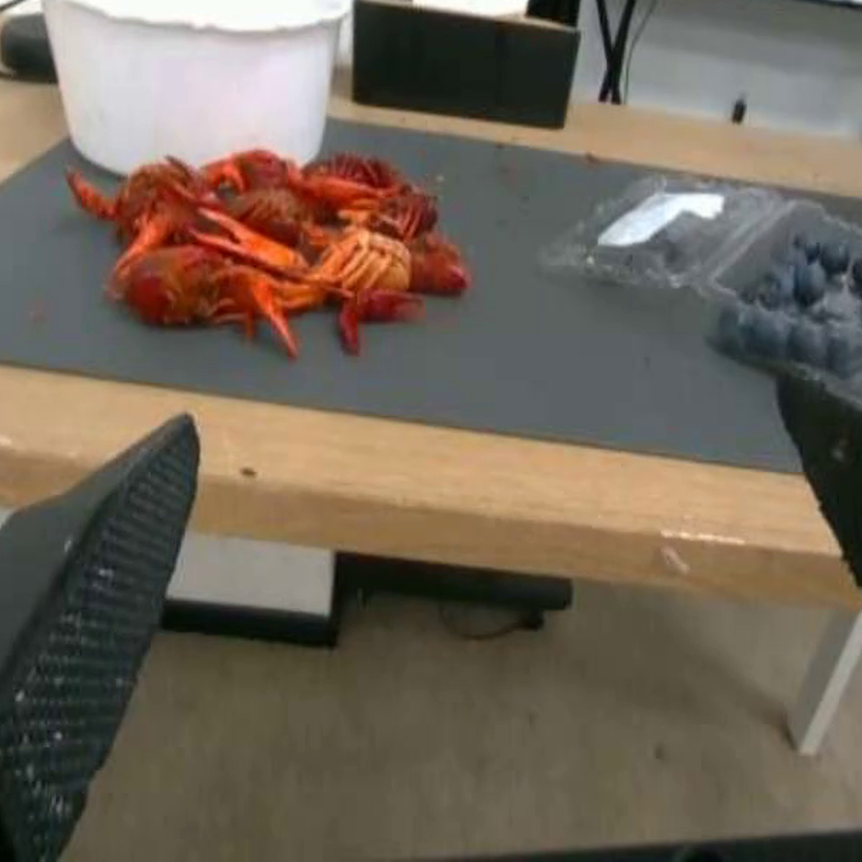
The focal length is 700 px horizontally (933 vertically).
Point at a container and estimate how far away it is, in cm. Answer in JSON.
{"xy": [194, 60], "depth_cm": 43.5}
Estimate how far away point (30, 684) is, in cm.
7.3
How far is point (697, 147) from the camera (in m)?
0.754
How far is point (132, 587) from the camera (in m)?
0.096
